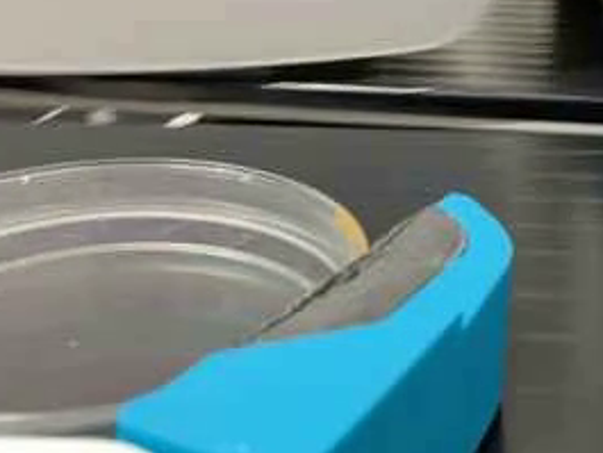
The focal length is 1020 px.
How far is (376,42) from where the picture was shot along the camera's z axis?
33.5 cm

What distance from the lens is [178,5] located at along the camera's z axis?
0.334m

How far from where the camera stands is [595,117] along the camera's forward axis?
0.321 metres

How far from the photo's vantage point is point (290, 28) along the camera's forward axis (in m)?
0.334

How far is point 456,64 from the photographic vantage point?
1.165 ft

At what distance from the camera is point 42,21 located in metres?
0.344

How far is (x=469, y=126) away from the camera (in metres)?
0.328
